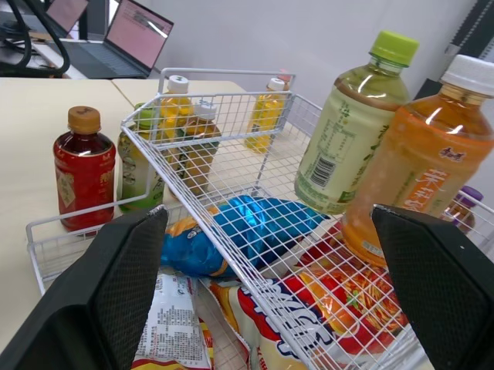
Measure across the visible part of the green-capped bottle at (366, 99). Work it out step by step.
Actual span: about 16.2 cm
Edge pixels: (307, 204), (402, 36)
Apparent span = sqrt((402 - 307)^2 + (204 - 36)^2) = 193 px
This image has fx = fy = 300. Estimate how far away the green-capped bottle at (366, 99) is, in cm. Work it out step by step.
Depth = focal length * actual span / apparent span = 300 * 16.2 / 193 = 25.2 cm
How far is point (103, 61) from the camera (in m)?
1.125
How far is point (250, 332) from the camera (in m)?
0.261
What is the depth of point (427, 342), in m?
0.075
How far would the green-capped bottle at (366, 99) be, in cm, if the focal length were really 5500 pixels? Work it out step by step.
Depth = focal length * actual span / apparent span = 5500 * 16.2 / 193 = 461.7 cm
